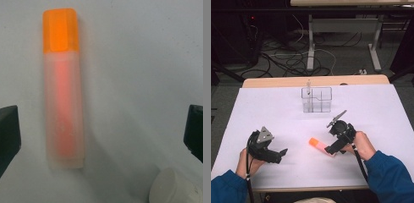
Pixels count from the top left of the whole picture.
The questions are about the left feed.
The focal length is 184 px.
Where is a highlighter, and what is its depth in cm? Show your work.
Pixel: (61, 89)
Opposite edges: (44, 89), (80, 88)
Apparent size = √((80 − 44)² + (89 − 88)²) = 36 px
Real size ≈ 2.6 cm
Distance from the camera = focal length × real size / apparent size = 184 × 2.6 / 36 = 13.3 cm
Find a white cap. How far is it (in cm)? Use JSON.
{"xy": [178, 190], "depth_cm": 10.2}
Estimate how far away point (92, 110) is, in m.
0.137
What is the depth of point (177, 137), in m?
0.130
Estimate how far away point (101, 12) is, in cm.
14.9
